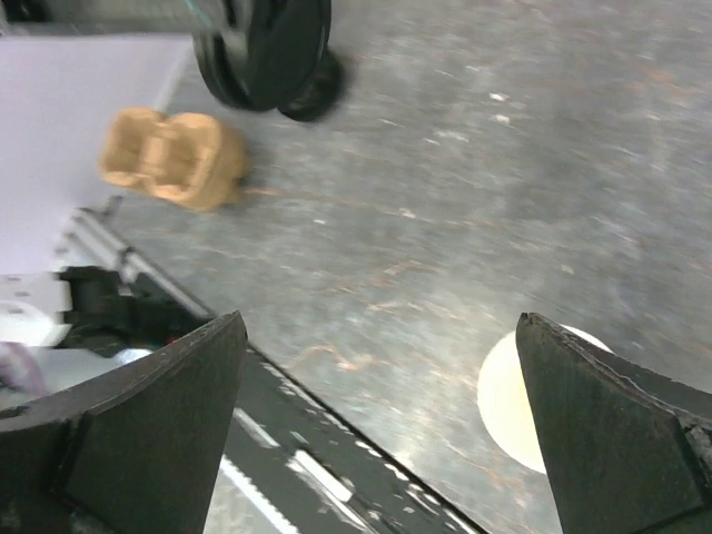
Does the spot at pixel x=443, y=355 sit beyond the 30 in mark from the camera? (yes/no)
no
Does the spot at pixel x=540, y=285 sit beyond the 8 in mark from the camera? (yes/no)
yes
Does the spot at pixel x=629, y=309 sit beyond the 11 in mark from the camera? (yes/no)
yes
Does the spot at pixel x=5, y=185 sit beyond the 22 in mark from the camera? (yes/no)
yes
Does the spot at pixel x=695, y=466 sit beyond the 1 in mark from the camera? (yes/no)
yes
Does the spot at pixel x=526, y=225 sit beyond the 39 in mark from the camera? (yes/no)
no
